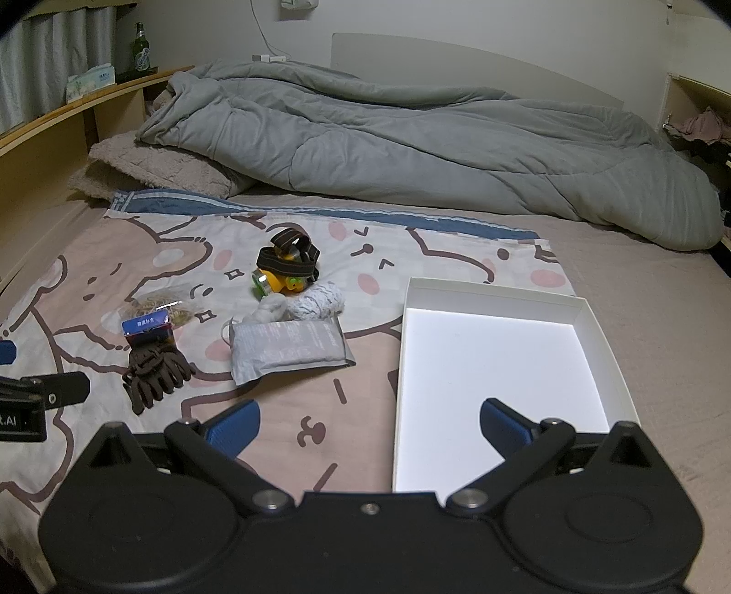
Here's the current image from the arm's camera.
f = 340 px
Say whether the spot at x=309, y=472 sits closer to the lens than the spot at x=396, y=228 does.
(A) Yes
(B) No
A
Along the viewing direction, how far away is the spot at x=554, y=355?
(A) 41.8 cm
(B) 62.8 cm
A
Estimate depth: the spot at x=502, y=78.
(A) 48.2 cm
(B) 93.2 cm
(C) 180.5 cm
B
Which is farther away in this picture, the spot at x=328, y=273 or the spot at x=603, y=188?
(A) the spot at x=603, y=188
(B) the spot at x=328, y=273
A
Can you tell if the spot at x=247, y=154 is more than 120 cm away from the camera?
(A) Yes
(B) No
B
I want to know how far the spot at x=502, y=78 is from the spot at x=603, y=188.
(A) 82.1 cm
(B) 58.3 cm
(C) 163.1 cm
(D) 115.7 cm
B
